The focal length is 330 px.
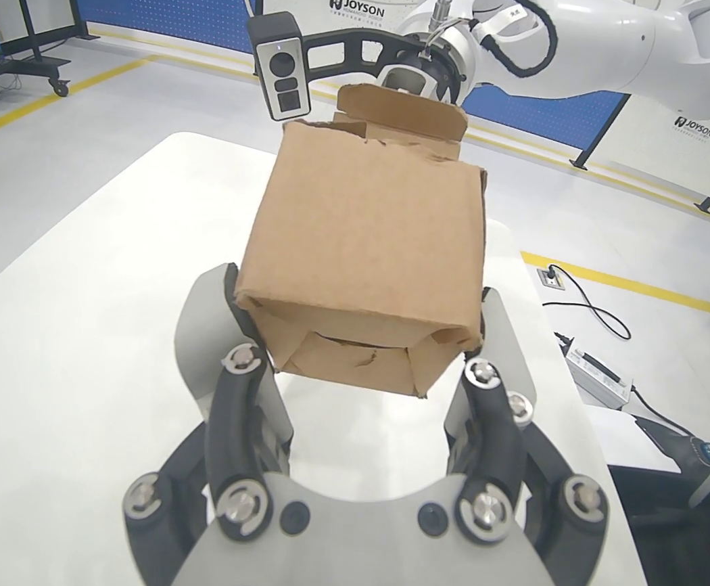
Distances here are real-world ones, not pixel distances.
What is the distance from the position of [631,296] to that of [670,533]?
59.18 inches

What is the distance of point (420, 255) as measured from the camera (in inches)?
3.62

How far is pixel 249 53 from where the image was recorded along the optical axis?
8.437 ft

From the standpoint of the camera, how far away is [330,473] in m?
0.239

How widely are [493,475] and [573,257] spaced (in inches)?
82.41

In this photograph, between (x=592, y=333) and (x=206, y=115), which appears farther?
(x=206, y=115)

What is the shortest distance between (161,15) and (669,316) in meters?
4.033

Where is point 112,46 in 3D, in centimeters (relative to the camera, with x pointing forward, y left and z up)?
(250.9, 198.5, 201.2)

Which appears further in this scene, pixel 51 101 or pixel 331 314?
pixel 51 101

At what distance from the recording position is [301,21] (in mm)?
2386

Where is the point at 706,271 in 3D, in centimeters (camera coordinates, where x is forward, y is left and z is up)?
(198.6, -240.7, 14.6)

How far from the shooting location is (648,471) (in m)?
0.557

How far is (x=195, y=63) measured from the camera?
256.2 centimetres

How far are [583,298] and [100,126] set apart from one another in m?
2.611

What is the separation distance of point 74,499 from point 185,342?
7.83 inches

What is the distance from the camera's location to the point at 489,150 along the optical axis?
8.731 ft

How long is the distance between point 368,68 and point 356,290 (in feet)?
0.824

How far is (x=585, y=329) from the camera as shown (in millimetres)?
1371

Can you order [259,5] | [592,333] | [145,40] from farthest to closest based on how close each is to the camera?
1. [145,40]
2. [259,5]
3. [592,333]

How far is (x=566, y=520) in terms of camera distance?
0.064m

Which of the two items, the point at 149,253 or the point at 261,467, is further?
the point at 149,253

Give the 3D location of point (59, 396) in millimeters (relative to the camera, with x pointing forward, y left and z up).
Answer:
(230, 215, -75)

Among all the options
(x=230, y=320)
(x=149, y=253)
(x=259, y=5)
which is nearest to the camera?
(x=230, y=320)
